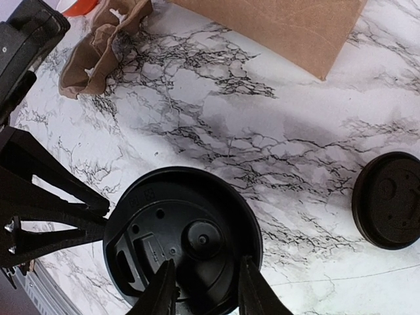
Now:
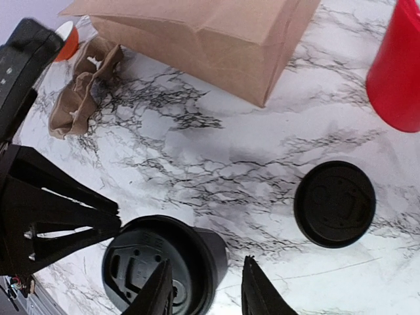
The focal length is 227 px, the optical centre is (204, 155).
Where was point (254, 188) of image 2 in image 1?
[311, 173]
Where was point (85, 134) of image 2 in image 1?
[102, 95]
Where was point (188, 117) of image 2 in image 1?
[233, 81]
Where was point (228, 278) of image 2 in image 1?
[269, 276]
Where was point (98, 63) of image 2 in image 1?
[122, 16]
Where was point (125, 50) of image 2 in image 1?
[155, 3]
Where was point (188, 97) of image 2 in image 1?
[234, 58]
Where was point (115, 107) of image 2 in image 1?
[140, 64]
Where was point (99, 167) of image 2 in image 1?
[117, 133]
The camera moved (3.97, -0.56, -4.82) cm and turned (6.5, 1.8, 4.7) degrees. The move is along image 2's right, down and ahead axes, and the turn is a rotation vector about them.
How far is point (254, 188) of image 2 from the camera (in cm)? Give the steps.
Same point in image 1: (311, 173)
Lens distortion: too large to triangulate
Depth by eye ~ 24.2 cm
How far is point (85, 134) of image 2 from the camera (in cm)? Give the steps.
Same point in image 1: (102, 95)
Lens distortion: too large to triangulate
Depth by eye ~ 36.0 cm
